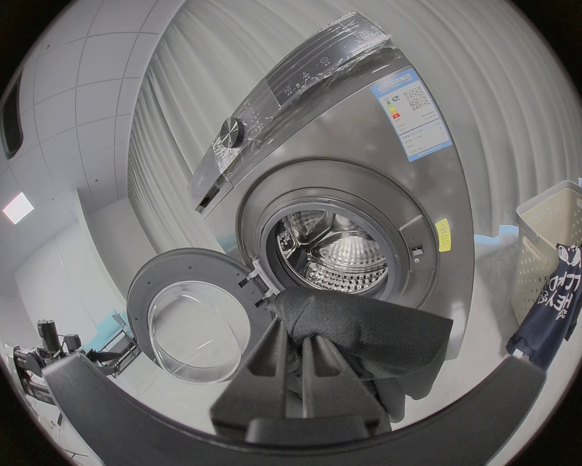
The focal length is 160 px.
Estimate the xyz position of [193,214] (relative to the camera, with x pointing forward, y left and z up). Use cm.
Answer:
(137.8, 94.9, 18.6)

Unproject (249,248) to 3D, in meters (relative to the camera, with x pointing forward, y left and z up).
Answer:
(0.426, 0.115, -0.043)

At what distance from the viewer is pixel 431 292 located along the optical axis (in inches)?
8.67

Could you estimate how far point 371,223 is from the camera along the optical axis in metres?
0.233

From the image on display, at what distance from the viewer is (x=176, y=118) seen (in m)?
0.951

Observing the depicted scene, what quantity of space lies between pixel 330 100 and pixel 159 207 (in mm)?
2463

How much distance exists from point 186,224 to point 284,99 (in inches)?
70.08

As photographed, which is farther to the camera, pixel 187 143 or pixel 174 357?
pixel 187 143

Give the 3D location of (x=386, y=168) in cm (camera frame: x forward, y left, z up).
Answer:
(18.3, -12.9, 8.7)

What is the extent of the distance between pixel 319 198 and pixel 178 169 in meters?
1.542

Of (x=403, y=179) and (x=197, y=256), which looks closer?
(x=403, y=179)

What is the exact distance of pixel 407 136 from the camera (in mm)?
151

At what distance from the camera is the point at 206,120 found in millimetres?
854

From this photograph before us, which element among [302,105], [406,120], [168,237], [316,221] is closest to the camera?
[406,120]

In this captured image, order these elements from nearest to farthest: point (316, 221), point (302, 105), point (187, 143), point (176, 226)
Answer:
point (302, 105)
point (316, 221)
point (187, 143)
point (176, 226)

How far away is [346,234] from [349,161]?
1.341 feet

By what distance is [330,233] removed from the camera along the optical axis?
612 millimetres

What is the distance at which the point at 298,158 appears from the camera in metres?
0.235

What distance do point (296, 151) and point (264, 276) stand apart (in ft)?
1.133

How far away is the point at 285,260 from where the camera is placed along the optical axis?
1.577 ft

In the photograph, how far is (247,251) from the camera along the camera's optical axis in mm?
437

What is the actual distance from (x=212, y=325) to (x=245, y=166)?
1.219 feet

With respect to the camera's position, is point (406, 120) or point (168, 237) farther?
point (168, 237)
